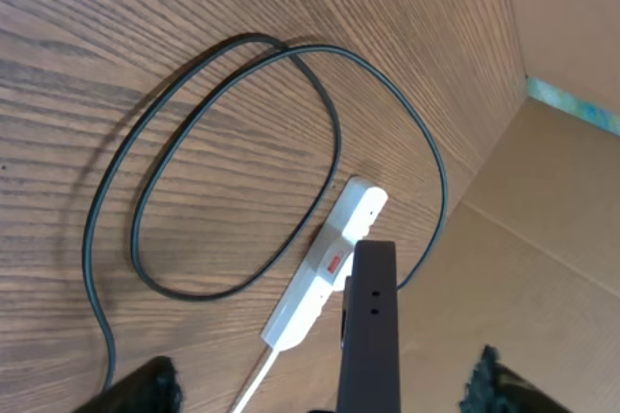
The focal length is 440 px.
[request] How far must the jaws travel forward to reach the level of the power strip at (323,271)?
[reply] Looks like 29.8 centimetres.
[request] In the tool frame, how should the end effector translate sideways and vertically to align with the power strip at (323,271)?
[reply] Move 0.9 centimetres to the left and 16.0 centimetres down.
